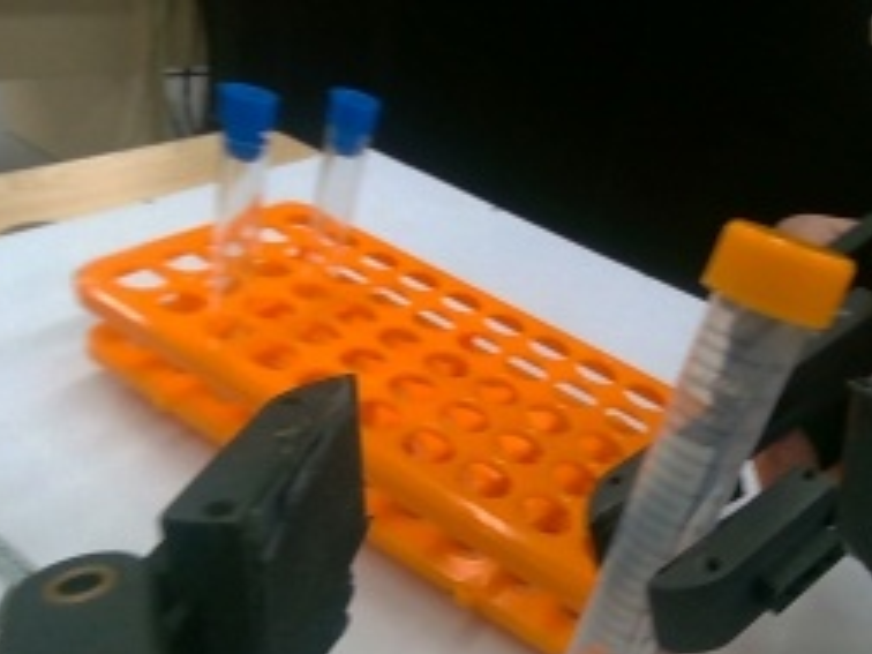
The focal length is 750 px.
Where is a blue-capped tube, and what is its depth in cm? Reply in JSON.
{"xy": [247, 102], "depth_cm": 22.9}
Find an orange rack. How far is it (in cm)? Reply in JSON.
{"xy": [506, 413], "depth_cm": 27.1}
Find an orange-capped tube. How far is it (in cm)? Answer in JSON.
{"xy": [776, 282], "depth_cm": 11.4}
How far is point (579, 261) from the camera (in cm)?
50.6
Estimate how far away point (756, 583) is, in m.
0.133
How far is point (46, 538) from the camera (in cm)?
24.0
